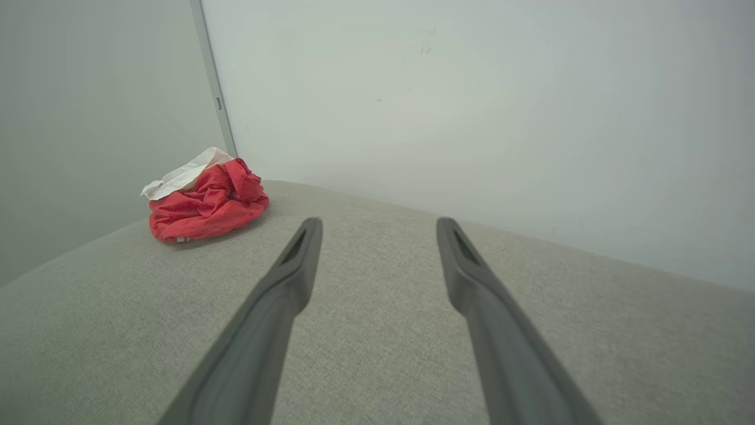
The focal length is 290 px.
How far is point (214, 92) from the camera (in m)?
0.908
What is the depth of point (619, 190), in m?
0.453
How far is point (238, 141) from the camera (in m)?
0.986
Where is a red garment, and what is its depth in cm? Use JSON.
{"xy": [210, 208], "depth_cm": 42.2}
